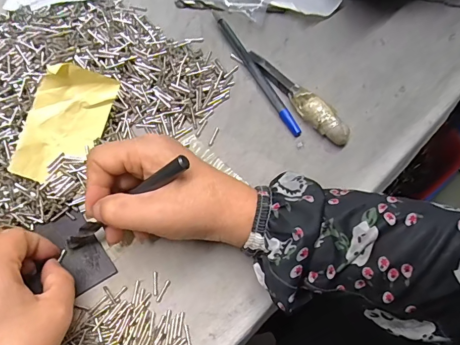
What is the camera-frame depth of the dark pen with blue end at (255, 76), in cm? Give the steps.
Opposite edges: (214, 16), (300, 136)
Actual size across the view ≈ 12.8 cm
Apparent size = √((300 − 214)² + (136 − 16)²) = 148 px
Focal length ≈ 370 px
Depth = focal length × actual size ÷ apparent size = 370 × 12.8 ÷ 148 = 32.0 cm
